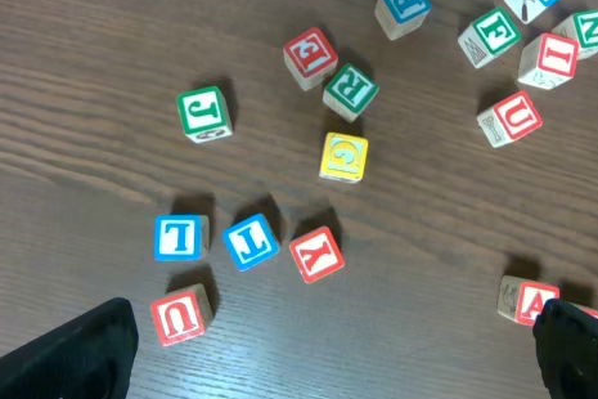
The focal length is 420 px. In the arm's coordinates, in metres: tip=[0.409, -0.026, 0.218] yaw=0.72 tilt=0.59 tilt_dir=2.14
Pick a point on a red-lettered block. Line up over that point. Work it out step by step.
Red-lettered block: pixel (317, 252)
Going straight down, the gripper lands at: (301, 260)
Gap right in the picture ~ 0.010 m
Gap up in the picture ~ 0.005 m
Picture right, in the arm's axes = (cos(yaw), sin(yaw)) = (cos(0.72), sin(0.72)) = (0.752, 0.659)
Picture up, in the arm's axes = (-sin(yaw), cos(yaw)) = (-0.659, 0.752)
Move = gap right * picture right + gap up * picture up = 0.010 * (0.752, 0.659) + 0.005 * (-0.659, 0.752) = (0.004, 0.010) m
Goal = tip + move = (0.409, -0.026) + (0.004, 0.010) = (0.413, -0.016) m
Length of the move = sqrt(0.004**2 + 0.010**2) = 0.011 m
Lined up to begin with (within 0.02 m)? 0.011 < 0.02, so yes
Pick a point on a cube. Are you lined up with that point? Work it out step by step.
Cube: pixel (490, 35)
Going straight down, the gripper lands at: (301, 260)
Gap right in the picture ~ 0.137 m
Gap up in the picture ~ 0.166 m
Picture right, in the arm's axes = (cos(yaw), sin(yaw)) = (cos(0.72), sin(0.72)) = (0.752, 0.659)
Picture up, in the arm's axes = (-sin(yaw), cos(yaw)) = (-0.659, 0.752)
Move = gap right * picture right + gap up * picture up = 0.137 * (0.752, 0.659) + 0.166 * (-0.659, 0.752) = (-0.006, 0.215) m
Goal = tip + move = (0.409, -0.026) + (-0.006, 0.215) = (0.403, 0.189) m
Length of the move = sqrt((-0.006)**2 + 0.215**2) = 0.215 m
Lined up (within 0.02 m)? 0.215 >= 0.02, so no
